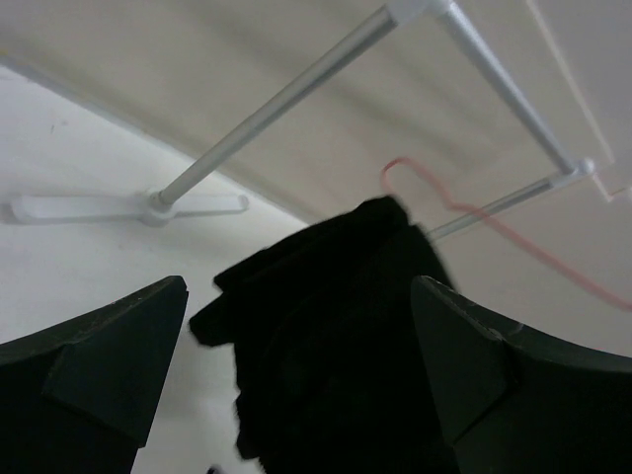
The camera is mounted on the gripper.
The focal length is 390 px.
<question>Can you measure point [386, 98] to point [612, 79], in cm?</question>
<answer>35.6</answer>
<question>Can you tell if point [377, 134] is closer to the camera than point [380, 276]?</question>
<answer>No.</answer>
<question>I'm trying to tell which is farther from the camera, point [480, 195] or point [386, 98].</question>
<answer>point [480, 195]</answer>
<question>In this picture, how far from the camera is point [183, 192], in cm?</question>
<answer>54.4</answer>
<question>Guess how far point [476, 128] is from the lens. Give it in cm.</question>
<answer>69.0</answer>
